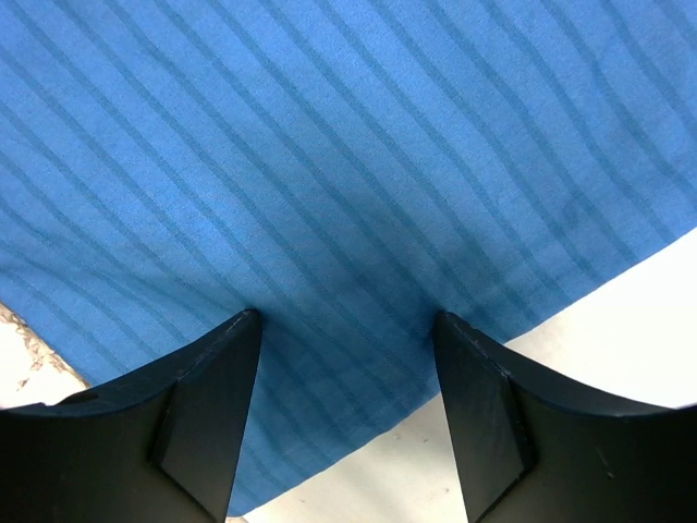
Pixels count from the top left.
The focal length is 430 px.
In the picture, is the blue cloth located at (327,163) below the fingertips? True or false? False.
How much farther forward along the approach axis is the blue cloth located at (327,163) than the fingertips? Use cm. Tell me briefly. That'd be 2.7 centimetres.
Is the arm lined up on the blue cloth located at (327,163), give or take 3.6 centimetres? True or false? false
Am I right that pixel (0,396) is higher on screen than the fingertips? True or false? False.
